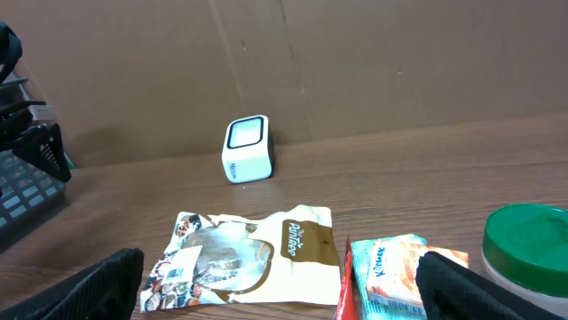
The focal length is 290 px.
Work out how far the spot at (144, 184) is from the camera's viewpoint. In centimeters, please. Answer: ~66.1 cm
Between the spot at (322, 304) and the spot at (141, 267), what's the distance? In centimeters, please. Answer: ~22.9 cm
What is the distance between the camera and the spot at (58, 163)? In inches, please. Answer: ~15.5 in
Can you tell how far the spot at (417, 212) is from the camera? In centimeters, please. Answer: ~36.1 cm
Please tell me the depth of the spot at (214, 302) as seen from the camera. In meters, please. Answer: ~0.309 m
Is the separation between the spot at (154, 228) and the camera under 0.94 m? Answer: yes
